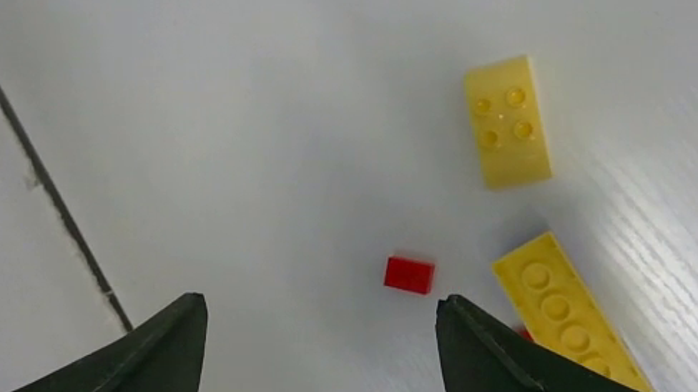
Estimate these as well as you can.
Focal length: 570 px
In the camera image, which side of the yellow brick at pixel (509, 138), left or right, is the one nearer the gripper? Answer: left
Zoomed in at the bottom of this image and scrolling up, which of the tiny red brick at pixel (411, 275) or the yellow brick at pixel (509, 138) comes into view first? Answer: the tiny red brick
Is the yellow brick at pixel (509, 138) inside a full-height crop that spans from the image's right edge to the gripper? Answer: yes
